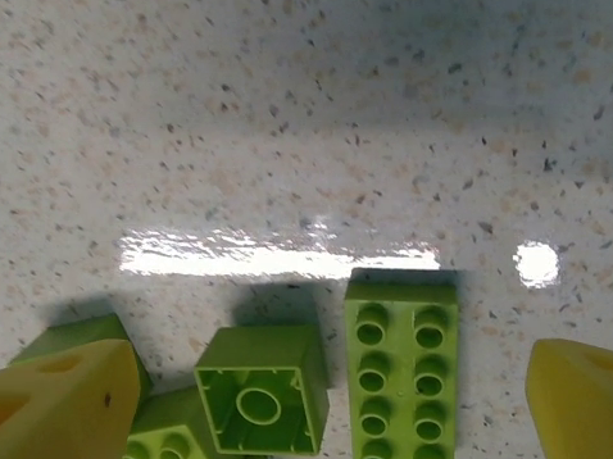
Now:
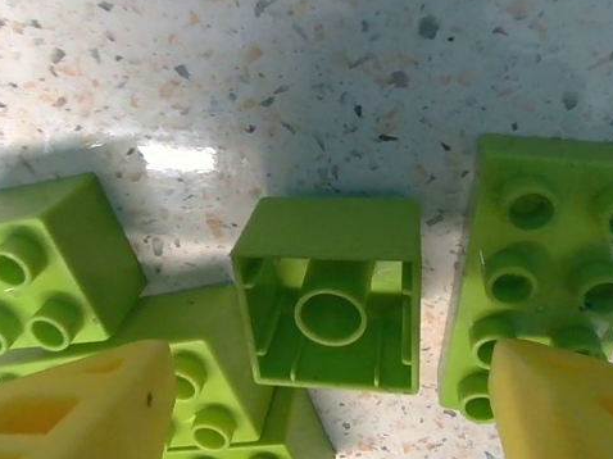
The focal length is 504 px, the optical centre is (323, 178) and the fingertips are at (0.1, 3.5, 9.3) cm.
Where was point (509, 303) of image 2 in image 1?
[373, 391]
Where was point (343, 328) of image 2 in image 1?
[268, 412]
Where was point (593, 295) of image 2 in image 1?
[421, 384]
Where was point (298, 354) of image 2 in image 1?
[245, 432]
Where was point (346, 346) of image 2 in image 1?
[271, 425]
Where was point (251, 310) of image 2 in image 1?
[210, 404]
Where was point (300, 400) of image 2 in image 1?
out of view
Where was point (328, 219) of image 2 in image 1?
[256, 342]
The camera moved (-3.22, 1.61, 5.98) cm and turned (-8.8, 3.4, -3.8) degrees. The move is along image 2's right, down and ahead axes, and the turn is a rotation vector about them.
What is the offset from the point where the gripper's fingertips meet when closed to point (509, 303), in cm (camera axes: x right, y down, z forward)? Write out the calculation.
Match in image 1: (373, 391)
Lens distortion: small
Corrected for the turn = (373, 391) rotated by (8.8, -3.4, 3.8) degrees = (330, 306)
Parallax in x = 330 - 509 = -179 px
Pixels from centre = 330 - 323 = 7 px
Depth = (focal length × move right - pixels from centre × move ahead) / parallax = (504 × (-3.22) - 7 × 5.98) / (-179) = (-1622.88 - 41.86) / (-179) = -1664.74 / (-179) = 9.3 cm
Right of the camera = (x - centre x) × depth / focal length = (509 - 323) × 9.3 / 504 = 3.4 cm
Down from the camera = (y - centre y) × depth / focal length = (303 - 178) × 9.3 / 504 = 2.3 cm
Offset = (right, down, depth) - fingertips = (3.4, 2.3, 9.3) - (0.1, 3.5, 9.3) = (3.3, -1.2, 0.0) cm
Between the fingers? maybe
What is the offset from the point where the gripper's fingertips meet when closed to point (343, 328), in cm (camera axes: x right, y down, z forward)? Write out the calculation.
Match in image 1: (268, 412)
Lens distortion: small
Corrected for the turn = (268, 412) rotated by (8.8, -3.4, 3.8) degrees = (229, 320)
Parallax in x = 229 - 343 = -114 px
Pixels from centre = 229 - 323 = -94 px
Depth = (focal length × move right - pixels from centre × move ahead) / parallax = (504 × (-3.22) - (-94) × 5.98) / (-114) = (-1622.88 - (-562.12)) / (-114) = -1060.76 / (-114) = 9.3 cm
Right of the camera = (x - centre x) × depth / focal length = (343 - 323) × 9.3 / 504 = 0.4 cm
Down from the camera = (y - centre y) × depth / focal length = (328 - 178) × 9.3 / 504 = 2.8 cm
Offset = (right, down, depth) - fingertips = (0.4, 2.8, 9.3) - (0.1, 3.5, 9.3) = (0.3, -0.7, 0.0) cm
Between the fingers? yes
